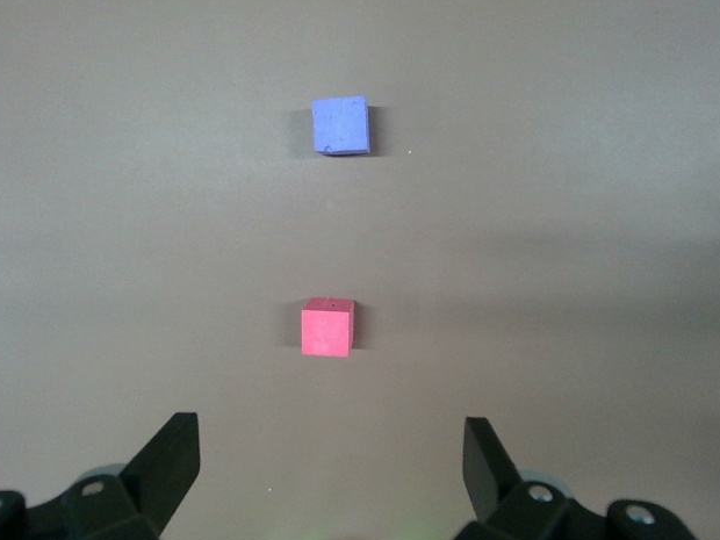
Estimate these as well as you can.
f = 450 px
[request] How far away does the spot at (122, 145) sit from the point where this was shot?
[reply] Approximately 595 millimetres.
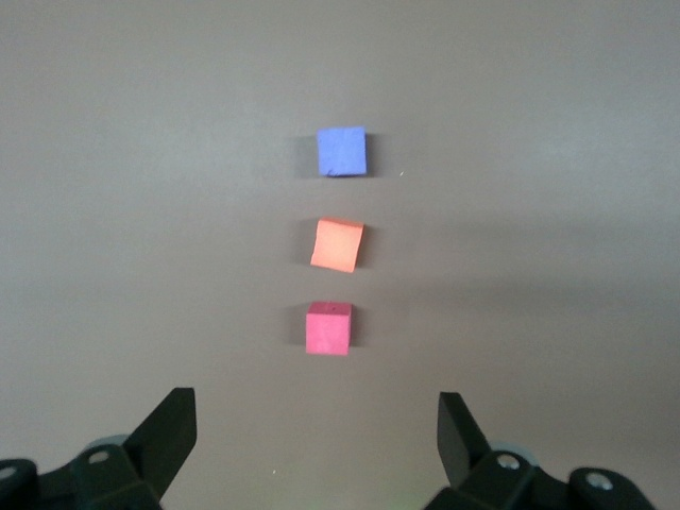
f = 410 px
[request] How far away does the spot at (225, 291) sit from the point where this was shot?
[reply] Approximately 641 millimetres.
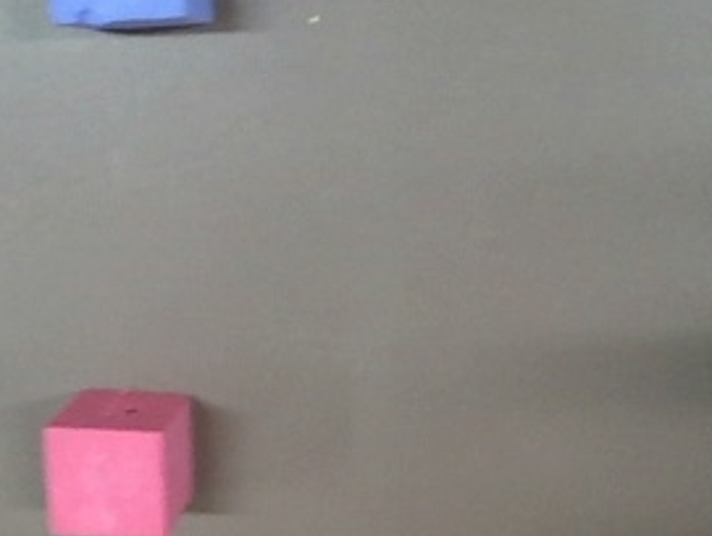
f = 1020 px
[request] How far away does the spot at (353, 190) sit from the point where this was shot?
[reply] Approximately 522 millimetres.
